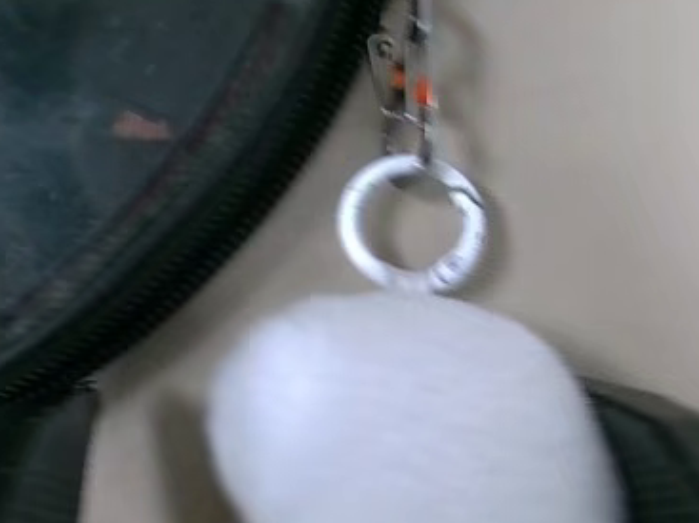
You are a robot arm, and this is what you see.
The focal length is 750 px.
<question>Distance of the surface at (x=446, y=436) from the lens, in centimeters? Answer in JSON.</question>
<answer>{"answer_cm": 8.0}</answer>
<question>How far is the surface at (x=69, y=354) from me, looking through this camera, in centimeters? Answer in JSON.</question>
<answer>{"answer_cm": 9.8}</answer>
<question>I'd like the distance from the camera to the surface at (x=355, y=472). I need it in centimeters. Answer in JSON.</question>
<answer>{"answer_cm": 7.8}</answer>
<question>I need to know: is the surface at (x=119, y=185) nearer the camera than the surface at (x=517, y=474) is? Answer in JSON.</question>
<answer>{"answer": false}</answer>
